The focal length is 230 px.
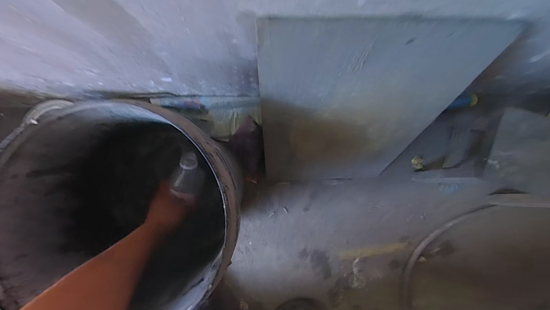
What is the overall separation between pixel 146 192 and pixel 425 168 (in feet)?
2.418

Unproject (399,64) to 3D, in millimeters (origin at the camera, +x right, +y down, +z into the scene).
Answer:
(162, -118, 302)

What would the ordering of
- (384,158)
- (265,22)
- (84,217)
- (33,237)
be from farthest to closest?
1. (384,158)
2. (84,217)
3. (33,237)
4. (265,22)

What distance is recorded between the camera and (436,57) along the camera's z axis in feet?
0.973

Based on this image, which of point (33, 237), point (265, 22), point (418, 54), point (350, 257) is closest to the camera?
point (265, 22)

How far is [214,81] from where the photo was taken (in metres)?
0.494

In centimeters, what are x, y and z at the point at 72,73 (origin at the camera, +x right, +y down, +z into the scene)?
(-36.8, -14.8, 42.2)

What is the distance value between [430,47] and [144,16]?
0.336 metres

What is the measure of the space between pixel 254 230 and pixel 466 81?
0.562 m

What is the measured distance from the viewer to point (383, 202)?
661mm

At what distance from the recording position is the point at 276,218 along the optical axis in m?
0.655

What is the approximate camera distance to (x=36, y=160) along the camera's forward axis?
0.322 m

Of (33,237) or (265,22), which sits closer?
(265,22)

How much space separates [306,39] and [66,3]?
0.246m

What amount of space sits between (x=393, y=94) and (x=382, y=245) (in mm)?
490

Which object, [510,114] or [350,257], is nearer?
[510,114]

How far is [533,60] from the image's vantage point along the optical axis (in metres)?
0.420

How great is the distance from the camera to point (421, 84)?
337 mm

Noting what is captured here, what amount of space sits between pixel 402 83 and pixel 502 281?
102.5cm

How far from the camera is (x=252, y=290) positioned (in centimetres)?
63.8

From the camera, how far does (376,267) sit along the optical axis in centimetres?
67.0

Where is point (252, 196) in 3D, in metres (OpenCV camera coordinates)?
(-0.063, 0.117, 0.652)

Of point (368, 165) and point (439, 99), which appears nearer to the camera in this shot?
point (439, 99)
